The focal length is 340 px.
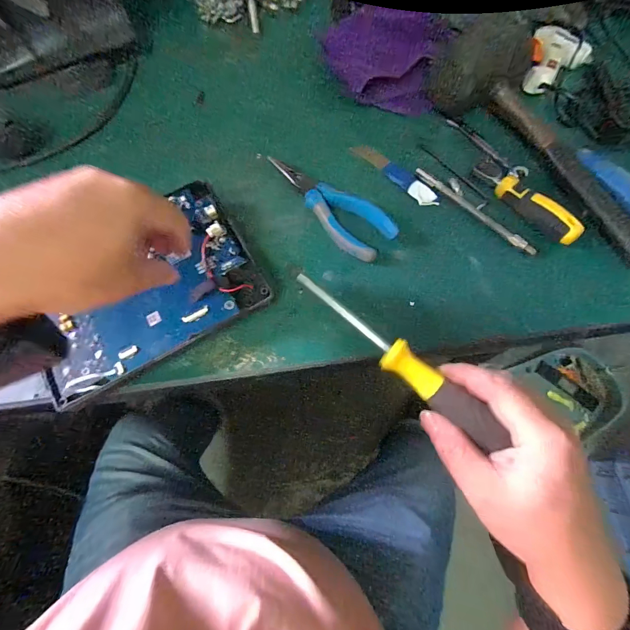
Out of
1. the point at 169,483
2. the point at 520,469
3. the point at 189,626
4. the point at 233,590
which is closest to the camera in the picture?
the point at 520,469

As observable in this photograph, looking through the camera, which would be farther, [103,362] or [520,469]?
[103,362]

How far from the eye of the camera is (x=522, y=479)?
0.19 m

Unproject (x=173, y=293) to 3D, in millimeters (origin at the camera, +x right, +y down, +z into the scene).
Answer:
(-118, -18, 285)

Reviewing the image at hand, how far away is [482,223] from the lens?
13.39 inches

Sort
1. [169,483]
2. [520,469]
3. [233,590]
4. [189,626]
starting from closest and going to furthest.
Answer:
[520,469] → [189,626] → [233,590] → [169,483]

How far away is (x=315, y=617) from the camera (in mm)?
262

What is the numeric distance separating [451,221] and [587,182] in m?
0.14

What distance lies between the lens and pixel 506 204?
33.7cm

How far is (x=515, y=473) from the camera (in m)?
0.19

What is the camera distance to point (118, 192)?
17.6 cm

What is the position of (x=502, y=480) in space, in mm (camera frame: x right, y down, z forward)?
(107, 95, 195)

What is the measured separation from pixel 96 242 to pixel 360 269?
0.703ft

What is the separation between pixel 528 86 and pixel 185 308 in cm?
45.5

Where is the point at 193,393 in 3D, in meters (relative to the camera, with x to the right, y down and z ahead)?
(-0.200, 0.129, 0.561)

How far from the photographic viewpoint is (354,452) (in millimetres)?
524

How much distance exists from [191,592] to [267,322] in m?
0.22

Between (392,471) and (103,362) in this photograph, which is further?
(392,471)

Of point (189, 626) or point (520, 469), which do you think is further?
point (189, 626)

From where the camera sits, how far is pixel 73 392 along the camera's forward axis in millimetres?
260

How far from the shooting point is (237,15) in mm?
448

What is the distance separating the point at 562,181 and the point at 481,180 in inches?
3.08

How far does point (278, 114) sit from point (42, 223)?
1.048ft
